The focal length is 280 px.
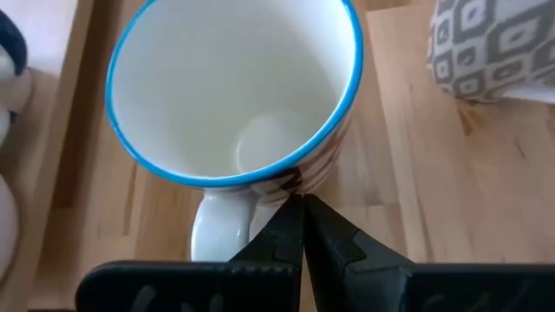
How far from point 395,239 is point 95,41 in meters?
0.29

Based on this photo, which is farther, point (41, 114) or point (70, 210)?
point (70, 210)

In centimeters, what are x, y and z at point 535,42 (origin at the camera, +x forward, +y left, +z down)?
(11.2, -10.3, -4.7)

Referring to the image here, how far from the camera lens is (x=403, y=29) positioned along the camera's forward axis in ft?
0.65

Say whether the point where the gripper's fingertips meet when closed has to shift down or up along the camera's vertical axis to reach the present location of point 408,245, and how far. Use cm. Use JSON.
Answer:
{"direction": "down", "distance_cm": 3.0}

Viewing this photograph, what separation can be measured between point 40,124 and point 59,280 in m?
0.10

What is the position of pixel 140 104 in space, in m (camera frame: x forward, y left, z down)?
(0.096, 0.048, -0.019)

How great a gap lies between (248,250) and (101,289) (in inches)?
1.31

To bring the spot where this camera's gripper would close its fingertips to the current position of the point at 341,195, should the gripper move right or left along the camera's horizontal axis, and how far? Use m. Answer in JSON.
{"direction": "right", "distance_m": 0.028}

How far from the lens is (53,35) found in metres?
0.20

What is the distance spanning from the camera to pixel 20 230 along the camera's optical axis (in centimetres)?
14.9

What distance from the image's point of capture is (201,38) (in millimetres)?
108

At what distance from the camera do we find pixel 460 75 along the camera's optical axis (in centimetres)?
15.7

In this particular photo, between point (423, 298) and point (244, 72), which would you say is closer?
point (423, 298)

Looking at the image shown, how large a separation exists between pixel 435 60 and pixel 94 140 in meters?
0.25

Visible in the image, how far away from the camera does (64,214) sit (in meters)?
0.20

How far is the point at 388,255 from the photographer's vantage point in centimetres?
6.1

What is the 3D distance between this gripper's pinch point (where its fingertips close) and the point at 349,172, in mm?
74

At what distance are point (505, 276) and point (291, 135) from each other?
112mm

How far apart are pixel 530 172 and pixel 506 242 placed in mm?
43

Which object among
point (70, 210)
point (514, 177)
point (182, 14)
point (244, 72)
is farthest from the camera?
point (70, 210)

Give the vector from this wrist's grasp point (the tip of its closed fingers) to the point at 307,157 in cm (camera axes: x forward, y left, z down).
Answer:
(-3.4, 0.3, -1.9)

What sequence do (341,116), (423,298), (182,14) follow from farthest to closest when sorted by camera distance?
(182,14), (341,116), (423,298)

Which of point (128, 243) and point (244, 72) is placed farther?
point (128, 243)

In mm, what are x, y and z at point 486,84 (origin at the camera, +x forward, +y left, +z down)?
(150, -112, -40)

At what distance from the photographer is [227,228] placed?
9.3 cm

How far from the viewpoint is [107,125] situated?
8.68 inches
